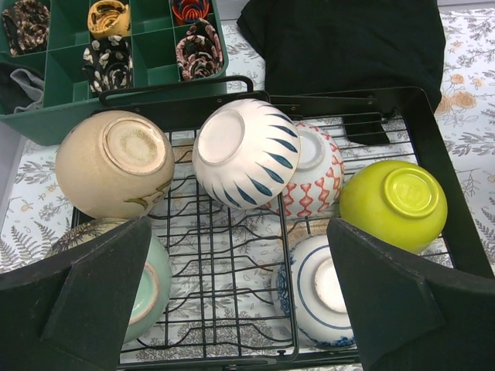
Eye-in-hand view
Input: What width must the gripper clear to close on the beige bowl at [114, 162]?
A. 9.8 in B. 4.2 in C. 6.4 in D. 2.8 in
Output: B
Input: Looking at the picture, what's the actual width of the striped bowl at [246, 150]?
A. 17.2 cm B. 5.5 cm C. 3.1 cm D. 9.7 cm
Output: D
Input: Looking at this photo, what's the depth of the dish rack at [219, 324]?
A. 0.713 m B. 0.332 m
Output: B
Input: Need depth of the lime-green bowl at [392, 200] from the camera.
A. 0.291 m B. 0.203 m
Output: A
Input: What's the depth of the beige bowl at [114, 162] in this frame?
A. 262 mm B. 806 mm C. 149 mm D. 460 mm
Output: A
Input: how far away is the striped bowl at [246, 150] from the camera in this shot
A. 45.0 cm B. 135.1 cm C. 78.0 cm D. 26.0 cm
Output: D
